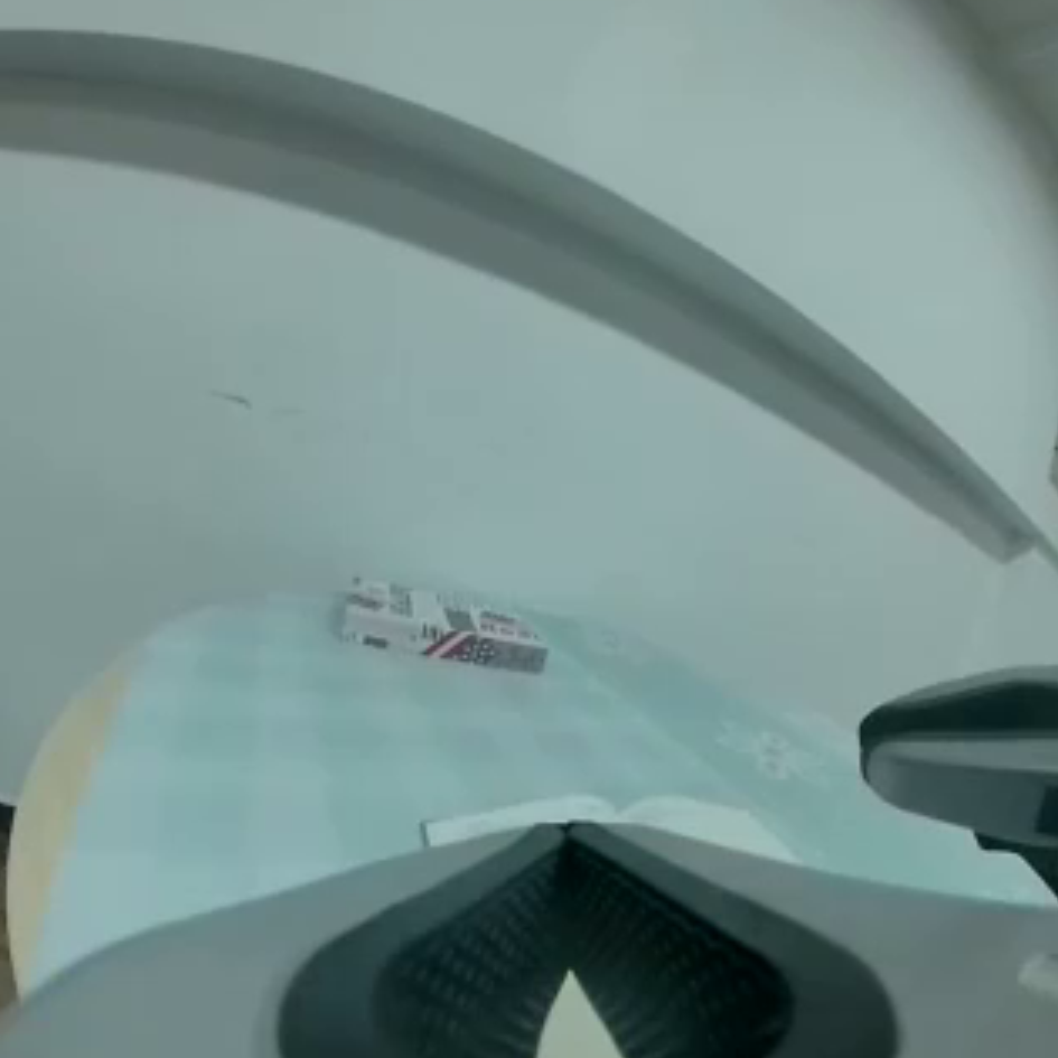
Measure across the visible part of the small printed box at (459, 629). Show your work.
Actual size ≈ 25.0 cm
Edge pixels: (343, 607), (545, 646)
Size in the image = sqrt((545 - 343)^2 + (646 - 607)^2) = 206 px
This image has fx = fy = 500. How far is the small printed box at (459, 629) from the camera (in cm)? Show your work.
Distance from the camera = focal length * actual size / size in the image = 500 * 25.0 / 206 = 60.7 cm
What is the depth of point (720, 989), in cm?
6.3
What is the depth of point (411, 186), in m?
0.763
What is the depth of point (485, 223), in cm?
82.4
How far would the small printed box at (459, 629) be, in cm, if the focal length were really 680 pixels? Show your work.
Distance from the camera = focal length * actual size / size in the image = 680 * 25.0 / 206 = 82.5 cm
